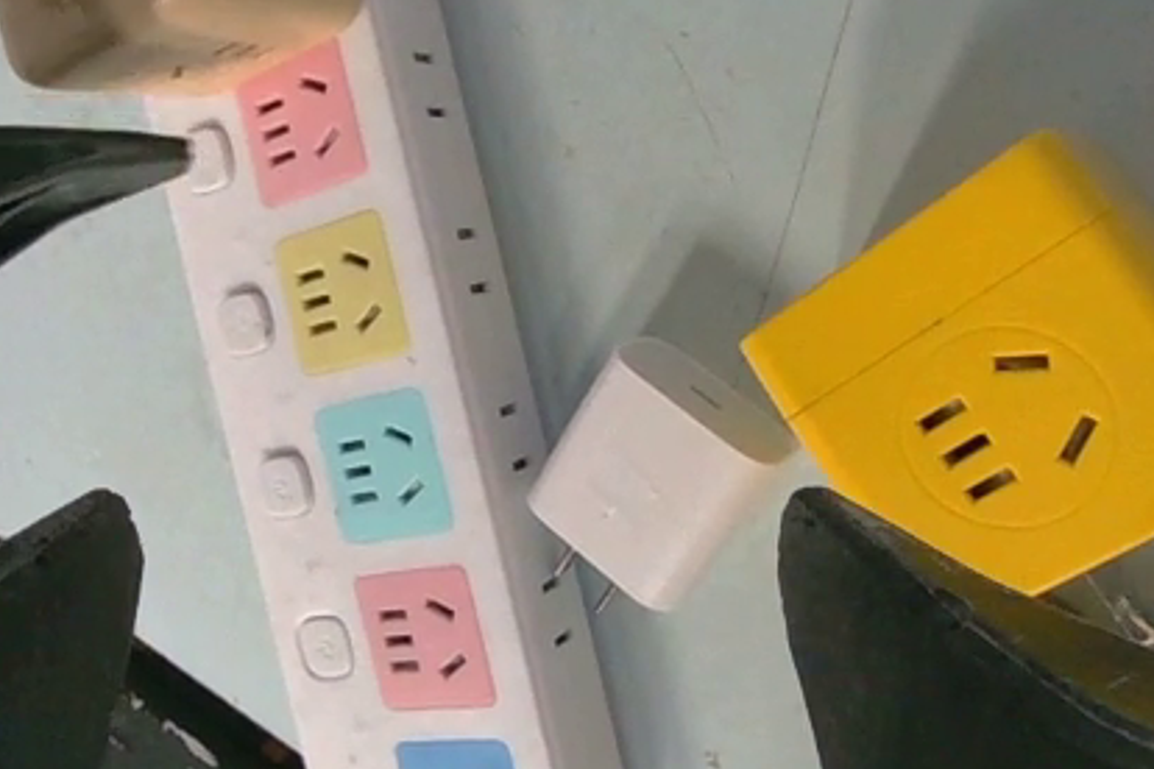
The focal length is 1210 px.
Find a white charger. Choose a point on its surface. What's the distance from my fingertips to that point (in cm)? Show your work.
Where the fingertips would meet: pixel (452, 509), depth: about 14.9 cm
White charger: pixel (667, 458), depth: about 24.7 cm
Ahead = object depth - fingertip depth = 24.7 - 14.9 = 9.8 cm
Right of the fingertips: about 4.4 cm
Down from the fingertips: about 0.1 cm
Distance = sqrt(ahead^2 + right^2 + down^2) = sqrt(9.8^2 + 4.4^2 + 0.1^2) = 10.7 cm
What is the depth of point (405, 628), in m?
0.29
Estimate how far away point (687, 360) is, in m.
0.26
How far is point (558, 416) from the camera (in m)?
0.29
